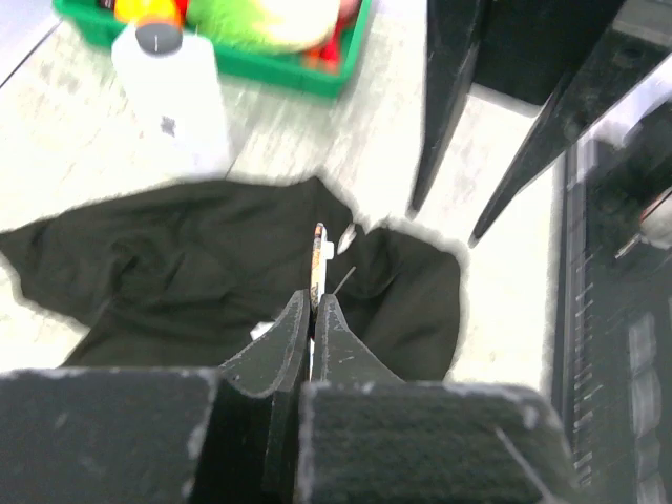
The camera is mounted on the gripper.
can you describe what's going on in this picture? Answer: a dark gripper is holding a thin white and orange stick-like item above a crumpled black cloth on a pale surface. behind the cloth there's a white bottle with a dark cap and a green bin full of colourful items. another dark two-pronged gripper shows up at the upper right.
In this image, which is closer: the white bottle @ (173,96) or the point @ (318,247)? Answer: I'd say the point @ (318,247).
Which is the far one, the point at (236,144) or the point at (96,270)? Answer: It's the point at (236,144).
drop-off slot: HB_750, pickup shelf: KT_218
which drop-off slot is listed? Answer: HB_750
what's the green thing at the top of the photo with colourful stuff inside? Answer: a green plastic bin
